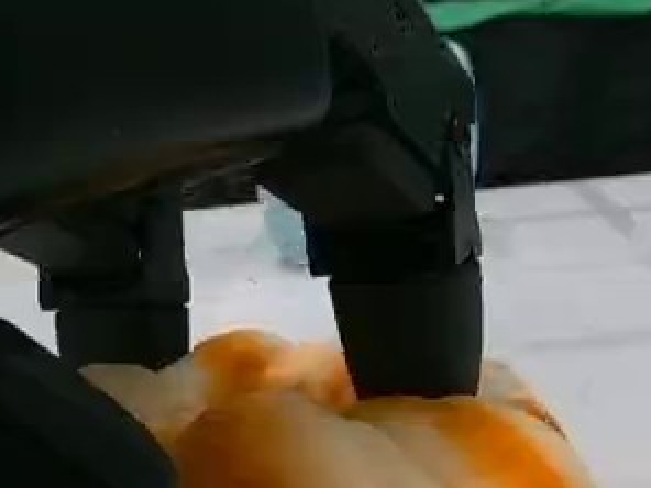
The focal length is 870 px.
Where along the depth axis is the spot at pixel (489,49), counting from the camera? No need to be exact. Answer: Maybe 744 millimetres.
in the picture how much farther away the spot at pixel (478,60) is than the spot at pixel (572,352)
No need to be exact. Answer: The spot at pixel (478,60) is farther by 492 millimetres.
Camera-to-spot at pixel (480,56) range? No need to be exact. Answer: The depth is 747 millimetres.
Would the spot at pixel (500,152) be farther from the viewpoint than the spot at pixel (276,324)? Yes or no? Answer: yes
